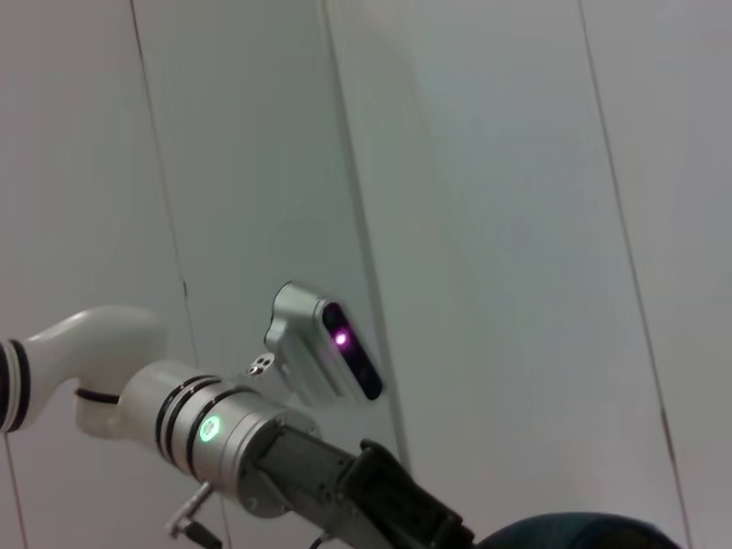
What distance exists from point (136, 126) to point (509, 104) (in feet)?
2.917

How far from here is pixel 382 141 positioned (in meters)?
1.160

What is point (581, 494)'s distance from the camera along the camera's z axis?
737 mm

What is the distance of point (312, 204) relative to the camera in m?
1.413

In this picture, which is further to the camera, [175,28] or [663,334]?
[175,28]

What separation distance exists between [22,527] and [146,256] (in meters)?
0.563

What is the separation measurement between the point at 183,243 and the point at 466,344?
2.191 ft

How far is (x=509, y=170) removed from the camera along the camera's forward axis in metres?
0.757

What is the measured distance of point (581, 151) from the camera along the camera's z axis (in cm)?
62.8

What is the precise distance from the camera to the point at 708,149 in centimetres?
48.6

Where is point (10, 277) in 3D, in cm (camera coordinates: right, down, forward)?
(-68.7, -0.1, 132.7)

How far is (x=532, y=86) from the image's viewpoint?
0.684 metres

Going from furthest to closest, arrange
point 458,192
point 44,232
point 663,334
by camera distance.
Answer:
point 44,232
point 458,192
point 663,334

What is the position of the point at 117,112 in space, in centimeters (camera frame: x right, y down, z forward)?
(-50.1, -32.4, 136.7)

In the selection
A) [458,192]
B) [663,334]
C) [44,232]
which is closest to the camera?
[663,334]

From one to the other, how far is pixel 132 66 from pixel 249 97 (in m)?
0.233

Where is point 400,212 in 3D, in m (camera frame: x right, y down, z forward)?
(0.046, -0.109, 1.142)

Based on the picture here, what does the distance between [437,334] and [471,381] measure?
12.3 centimetres

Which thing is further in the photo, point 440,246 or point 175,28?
point 175,28

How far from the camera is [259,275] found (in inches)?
54.88

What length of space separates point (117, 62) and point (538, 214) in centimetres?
100.2

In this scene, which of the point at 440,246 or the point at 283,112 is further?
the point at 283,112

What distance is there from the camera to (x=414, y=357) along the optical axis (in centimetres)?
120.2
